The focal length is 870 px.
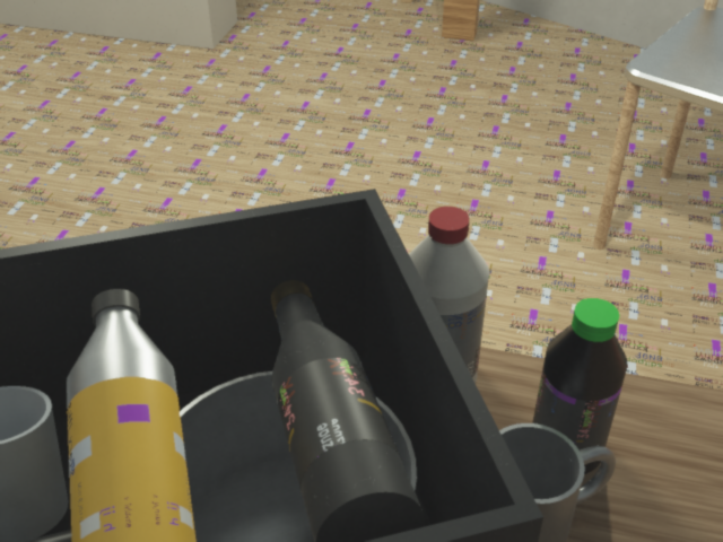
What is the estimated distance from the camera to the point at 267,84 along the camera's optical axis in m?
2.692

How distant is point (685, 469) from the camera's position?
2.190ft

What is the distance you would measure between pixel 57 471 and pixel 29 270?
140 millimetres

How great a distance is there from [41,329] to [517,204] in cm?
169.2

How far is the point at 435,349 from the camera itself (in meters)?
0.536

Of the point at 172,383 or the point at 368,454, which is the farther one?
the point at 172,383

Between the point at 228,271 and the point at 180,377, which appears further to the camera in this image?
the point at 180,377

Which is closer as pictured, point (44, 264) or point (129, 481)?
point (129, 481)

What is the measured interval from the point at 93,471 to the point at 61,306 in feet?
0.646

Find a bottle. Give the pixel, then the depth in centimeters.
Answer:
(337, 430), 49.0 centimeters

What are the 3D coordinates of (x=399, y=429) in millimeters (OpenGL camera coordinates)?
(25, -104, -574)

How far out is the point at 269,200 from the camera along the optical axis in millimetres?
2217

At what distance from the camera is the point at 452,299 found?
25.51 inches

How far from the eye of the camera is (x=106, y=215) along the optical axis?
217.0 cm

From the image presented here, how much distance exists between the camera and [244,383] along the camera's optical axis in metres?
0.609

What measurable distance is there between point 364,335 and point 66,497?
269 millimetres

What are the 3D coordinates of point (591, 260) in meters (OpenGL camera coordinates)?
(0.533, 0.025, -2.030)

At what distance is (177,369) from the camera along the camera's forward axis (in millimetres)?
705
